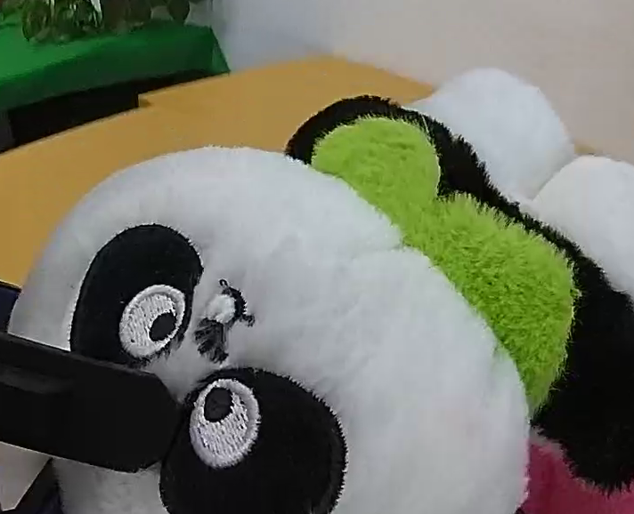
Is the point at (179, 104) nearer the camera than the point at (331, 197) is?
No
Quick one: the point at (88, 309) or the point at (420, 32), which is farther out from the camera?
The point at (420, 32)
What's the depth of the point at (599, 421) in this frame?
0.106 metres
